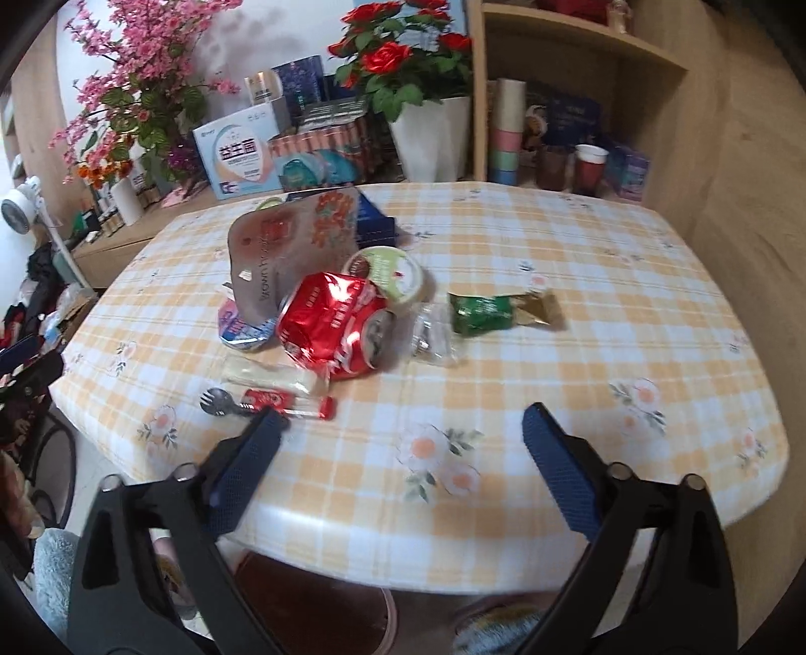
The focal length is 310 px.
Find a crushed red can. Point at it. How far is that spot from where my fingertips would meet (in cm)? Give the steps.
Where the fingertips would meet: at (406, 408), depth ≈ 12.9 cm
Crushed red can: at (334, 326), depth ≈ 27.0 cm
Forward = object depth - fingertip depth = 27.0 - 12.9 = 14.1 cm
Right of the fingertips ≈ -6.2 cm
Down from the fingertips ≈ -3.4 cm
Distance = sqrt(forward^2 + right^2 + down^2) = sqrt(14.1^2 + (-6.2)^2 + (-3.4)^2) = 15.8 cm
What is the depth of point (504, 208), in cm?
46.1
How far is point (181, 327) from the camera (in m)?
0.336
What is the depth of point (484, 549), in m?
0.164
